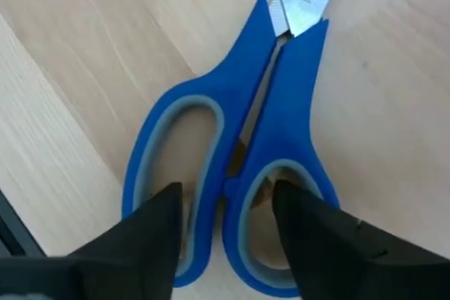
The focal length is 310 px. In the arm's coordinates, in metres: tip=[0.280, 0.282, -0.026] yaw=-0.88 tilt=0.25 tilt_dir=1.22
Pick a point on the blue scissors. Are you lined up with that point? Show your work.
Blue scissors: pixel (279, 16)
Going straight down, the gripper lands at: (228, 192)
Offset right in the image ~ 0.013 m
Offset up in the image ~ 0.055 m
Image right, in the arm's axes = (cos(yaw), sin(yaw)) = (cos(-0.88), sin(-0.88)) = (0.637, -0.771)
Image up, in the arm's axes = (-sin(yaw), cos(yaw)) = (0.771, 0.637)
Move = offset right * image right + offset up * image up = 0.013 * (0.637, -0.771) + 0.055 * (0.771, 0.637) = (0.051, 0.025) m
Target = tip + move = (0.280, 0.282) + (0.051, 0.025) = (0.331, 0.307) m
Length of the move = sqrt(0.051**2 + 0.025**2) = 0.057 m
Lined up (within 0.02 m)? 0.057 >= 0.02, so no
